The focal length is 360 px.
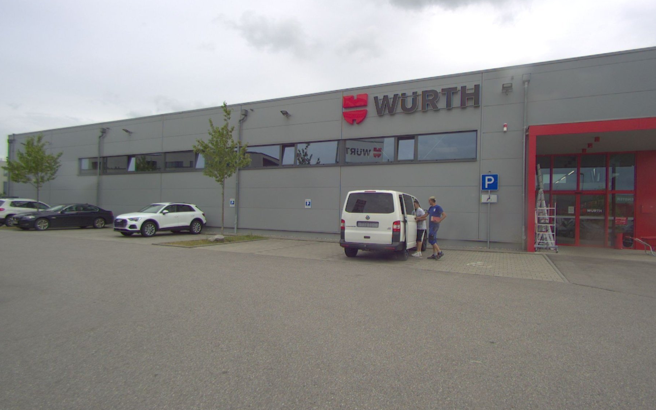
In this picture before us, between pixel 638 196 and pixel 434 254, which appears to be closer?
pixel 434 254

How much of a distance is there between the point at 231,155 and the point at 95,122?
15740 millimetres

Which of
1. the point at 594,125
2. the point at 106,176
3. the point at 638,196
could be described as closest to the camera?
the point at 594,125

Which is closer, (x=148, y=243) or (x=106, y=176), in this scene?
(x=148, y=243)

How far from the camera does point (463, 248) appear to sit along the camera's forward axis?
12895 millimetres

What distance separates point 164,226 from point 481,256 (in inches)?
555

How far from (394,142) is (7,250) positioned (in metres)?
13.9

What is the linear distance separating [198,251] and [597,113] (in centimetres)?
1389

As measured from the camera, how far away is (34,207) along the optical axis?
74.2ft

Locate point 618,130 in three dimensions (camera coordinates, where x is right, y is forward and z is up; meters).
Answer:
(9.95, 12.14, 2.46)

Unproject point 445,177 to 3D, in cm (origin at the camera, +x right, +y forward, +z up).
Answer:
(478, 1452, 106)

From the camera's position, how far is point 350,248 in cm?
1076

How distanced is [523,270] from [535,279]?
1125 millimetres

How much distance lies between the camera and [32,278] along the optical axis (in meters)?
6.97

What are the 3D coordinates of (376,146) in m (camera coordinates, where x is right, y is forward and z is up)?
(7.52, 55.61, 8.80)

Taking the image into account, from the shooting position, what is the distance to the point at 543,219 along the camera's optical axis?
13.3 m

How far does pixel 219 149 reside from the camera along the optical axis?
594 inches

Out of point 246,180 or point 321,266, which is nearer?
point 321,266

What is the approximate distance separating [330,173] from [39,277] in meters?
11.6

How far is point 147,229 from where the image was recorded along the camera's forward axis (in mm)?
16526

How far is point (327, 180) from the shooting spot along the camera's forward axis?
55.4 feet

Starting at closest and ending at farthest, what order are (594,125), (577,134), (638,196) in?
(594,125) < (577,134) < (638,196)

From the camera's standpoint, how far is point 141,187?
22.5m
